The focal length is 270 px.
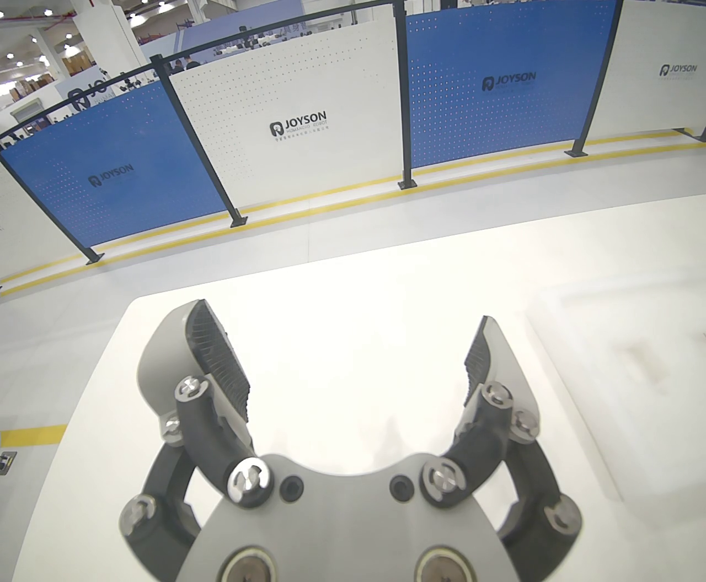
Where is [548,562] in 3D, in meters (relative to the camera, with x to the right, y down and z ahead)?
(0.046, 0.060, 0.052)

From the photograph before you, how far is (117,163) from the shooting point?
1.689 meters

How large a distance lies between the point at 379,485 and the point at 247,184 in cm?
219.6

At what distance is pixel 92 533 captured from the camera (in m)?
0.221

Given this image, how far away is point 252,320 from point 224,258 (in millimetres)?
1618

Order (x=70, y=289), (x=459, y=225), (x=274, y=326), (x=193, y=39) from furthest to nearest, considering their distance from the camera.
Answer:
(x=193, y=39), (x=70, y=289), (x=459, y=225), (x=274, y=326)

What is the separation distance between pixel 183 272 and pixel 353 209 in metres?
1.259

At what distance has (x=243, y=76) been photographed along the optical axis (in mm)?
1466

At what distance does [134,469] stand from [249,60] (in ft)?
6.339

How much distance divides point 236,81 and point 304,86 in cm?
39.5

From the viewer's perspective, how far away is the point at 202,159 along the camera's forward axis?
1.753m

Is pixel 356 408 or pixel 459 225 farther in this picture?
pixel 459 225

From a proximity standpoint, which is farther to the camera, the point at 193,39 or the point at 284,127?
the point at 193,39

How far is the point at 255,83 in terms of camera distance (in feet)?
4.927

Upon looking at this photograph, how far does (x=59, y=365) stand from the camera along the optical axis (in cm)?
141.9

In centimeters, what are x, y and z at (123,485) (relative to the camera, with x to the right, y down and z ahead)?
(-22.4, 19.1, 24.8)

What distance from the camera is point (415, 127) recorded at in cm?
181.3

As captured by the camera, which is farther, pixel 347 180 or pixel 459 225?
pixel 347 180

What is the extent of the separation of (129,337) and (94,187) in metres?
2.198

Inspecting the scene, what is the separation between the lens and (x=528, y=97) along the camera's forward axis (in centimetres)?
170.3

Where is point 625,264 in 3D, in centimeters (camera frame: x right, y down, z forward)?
(37.4, -4.4, 32.7)

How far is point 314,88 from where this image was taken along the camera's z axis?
1565 mm

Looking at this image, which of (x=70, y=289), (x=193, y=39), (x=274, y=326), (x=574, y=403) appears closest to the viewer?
(x=574, y=403)
